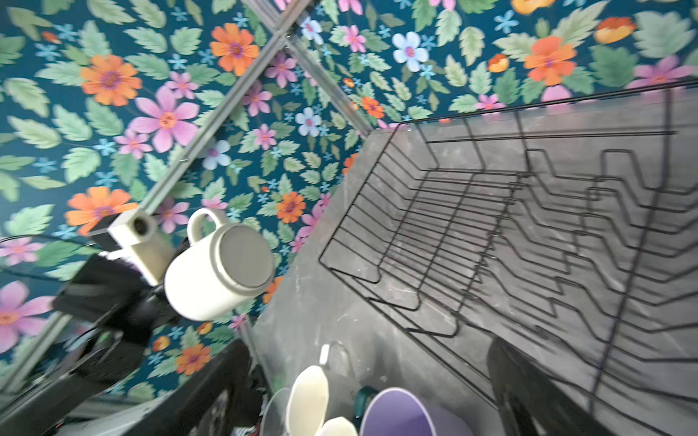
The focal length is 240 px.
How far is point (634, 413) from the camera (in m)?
0.225
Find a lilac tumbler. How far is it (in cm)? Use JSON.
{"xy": [398, 415], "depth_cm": 27.6}
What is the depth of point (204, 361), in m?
0.753
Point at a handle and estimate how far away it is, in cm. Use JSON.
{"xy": [221, 221], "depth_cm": 27.6}
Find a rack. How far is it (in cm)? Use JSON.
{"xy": [517, 227], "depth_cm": 37.7}
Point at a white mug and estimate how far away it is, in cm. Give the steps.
Location: (221, 271)
Edges: (180, 254), (264, 291)
Apparent size = sqrt((264 - 180)^2 + (291 - 254)^2) = 92 px
Physical size: about 10.1 cm
Depth = focal length * physical size / apparent size = 240 * 10.1 / 92 = 26.3 cm
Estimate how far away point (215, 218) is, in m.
0.276
